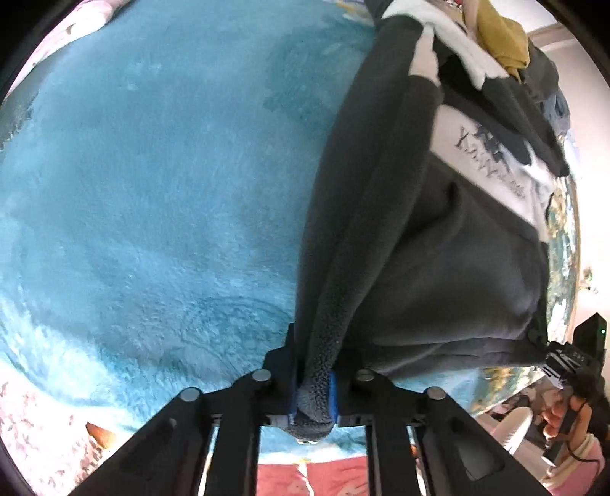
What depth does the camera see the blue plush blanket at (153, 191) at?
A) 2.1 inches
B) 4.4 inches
B
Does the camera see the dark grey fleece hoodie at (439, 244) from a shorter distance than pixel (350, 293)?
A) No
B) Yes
A
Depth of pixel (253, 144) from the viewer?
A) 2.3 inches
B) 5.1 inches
B
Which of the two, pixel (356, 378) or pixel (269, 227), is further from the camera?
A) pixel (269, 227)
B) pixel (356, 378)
A
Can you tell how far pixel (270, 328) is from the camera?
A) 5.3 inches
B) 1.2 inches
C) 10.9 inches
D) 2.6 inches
A
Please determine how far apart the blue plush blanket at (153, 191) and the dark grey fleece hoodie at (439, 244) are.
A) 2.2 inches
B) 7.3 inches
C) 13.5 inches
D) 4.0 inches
B
